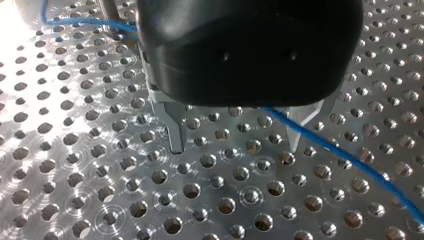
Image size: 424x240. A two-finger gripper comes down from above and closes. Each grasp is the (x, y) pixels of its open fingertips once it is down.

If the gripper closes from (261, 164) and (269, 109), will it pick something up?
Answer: No

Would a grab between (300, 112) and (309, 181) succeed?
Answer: Yes

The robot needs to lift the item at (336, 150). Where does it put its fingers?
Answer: [[311, 175], [315, 118]]

